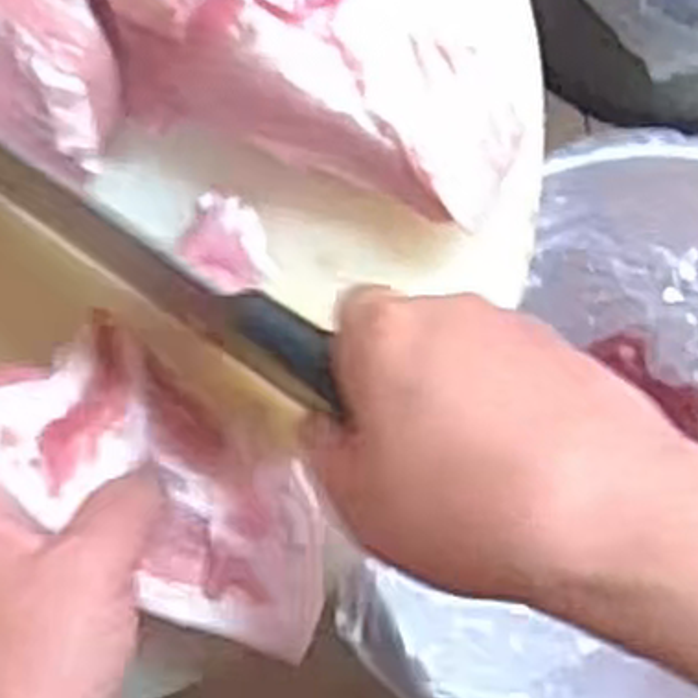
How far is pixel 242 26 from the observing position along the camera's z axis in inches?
16.94

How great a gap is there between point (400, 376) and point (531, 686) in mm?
241

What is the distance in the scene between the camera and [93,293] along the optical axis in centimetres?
48.7

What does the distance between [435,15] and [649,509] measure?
211mm

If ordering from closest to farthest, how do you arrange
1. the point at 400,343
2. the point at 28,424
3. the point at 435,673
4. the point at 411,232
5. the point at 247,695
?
the point at 400,343 → the point at 28,424 → the point at 411,232 → the point at 435,673 → the point at 247,695

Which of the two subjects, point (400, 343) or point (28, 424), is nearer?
point (400, 343)

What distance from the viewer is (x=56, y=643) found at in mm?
396

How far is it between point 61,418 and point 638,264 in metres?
0.258

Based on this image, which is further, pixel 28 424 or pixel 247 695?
pixel 247 695

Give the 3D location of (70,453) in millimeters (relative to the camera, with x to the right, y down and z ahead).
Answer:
(-84, 32, 442)

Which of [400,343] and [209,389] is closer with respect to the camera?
[400,343]

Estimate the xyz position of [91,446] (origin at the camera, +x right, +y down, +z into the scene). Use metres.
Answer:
(-0.079, 0.030, 0.445)

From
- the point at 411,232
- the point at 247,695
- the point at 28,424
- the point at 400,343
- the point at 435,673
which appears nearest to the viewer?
the point at 400,343

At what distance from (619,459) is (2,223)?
0.850 ft

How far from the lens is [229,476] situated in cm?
45.5

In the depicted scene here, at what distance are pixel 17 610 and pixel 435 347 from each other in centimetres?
14.1

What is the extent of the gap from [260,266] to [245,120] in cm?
4.8

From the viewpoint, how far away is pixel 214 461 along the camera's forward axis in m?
0.456

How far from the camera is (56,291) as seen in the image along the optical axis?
1.624 ft

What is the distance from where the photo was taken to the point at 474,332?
35.4 cm

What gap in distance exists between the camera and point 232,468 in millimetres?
457

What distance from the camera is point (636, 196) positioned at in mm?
573

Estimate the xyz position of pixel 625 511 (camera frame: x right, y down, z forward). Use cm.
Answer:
(6.1, 3.6, 31.1)
